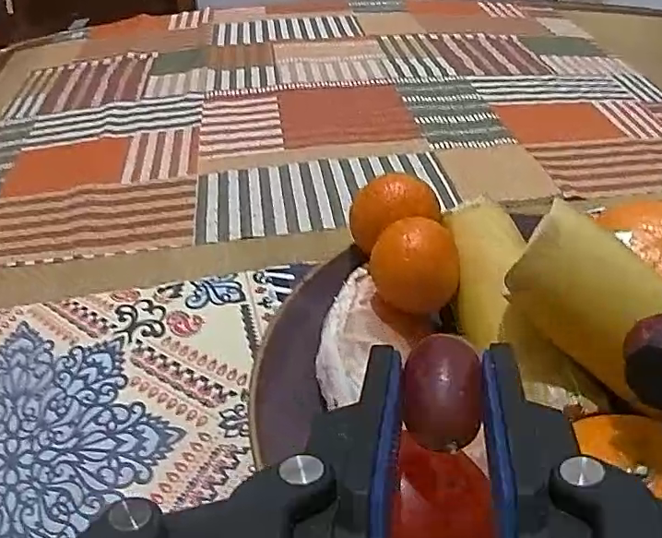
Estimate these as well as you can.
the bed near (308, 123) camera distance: 746 mm
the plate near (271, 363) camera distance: 195 mm
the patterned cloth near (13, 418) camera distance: 206 mm
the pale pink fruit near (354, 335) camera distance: 190 mm
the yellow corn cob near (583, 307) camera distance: 144 mm
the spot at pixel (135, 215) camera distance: 607 mm
